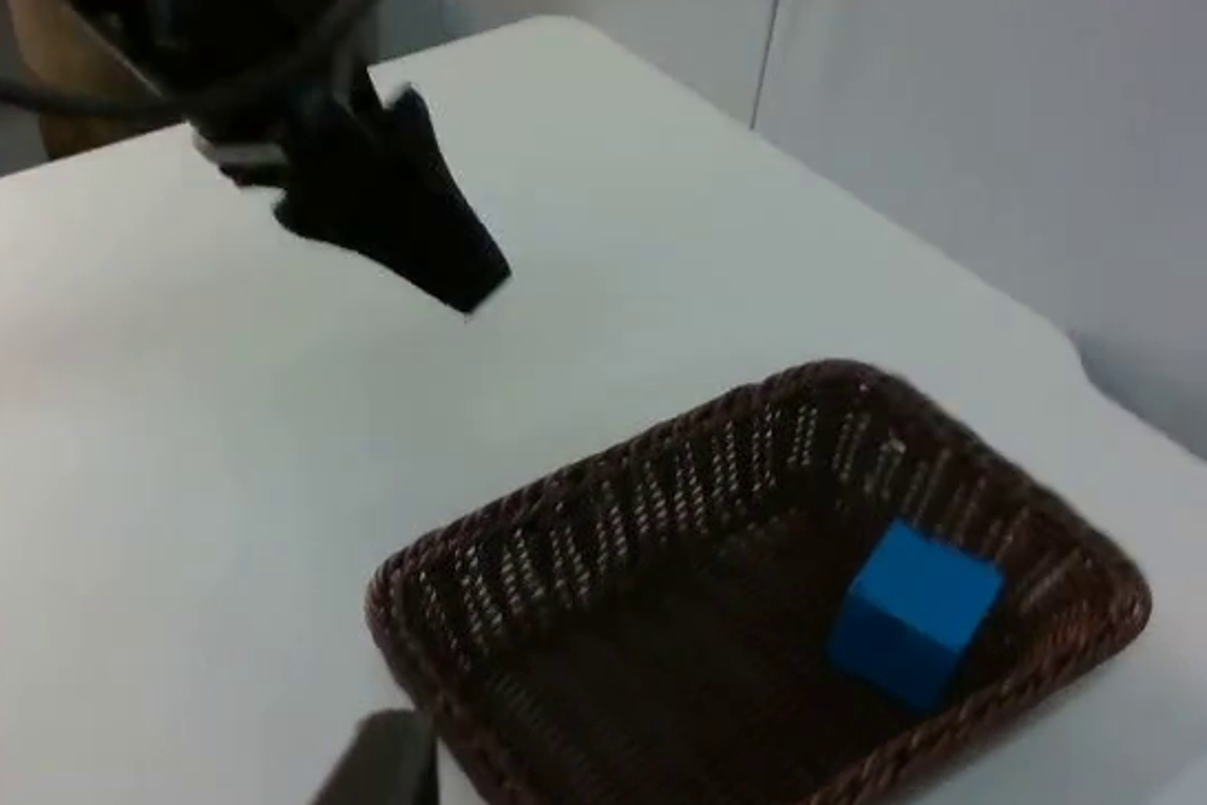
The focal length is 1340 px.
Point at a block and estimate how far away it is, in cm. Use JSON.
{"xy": [920, 600], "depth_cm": 55.7}
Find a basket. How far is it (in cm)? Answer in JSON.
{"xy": [611, 633], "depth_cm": 60.6}
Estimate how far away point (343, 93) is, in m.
0.37
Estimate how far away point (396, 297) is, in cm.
78.6
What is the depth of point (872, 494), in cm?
66.3
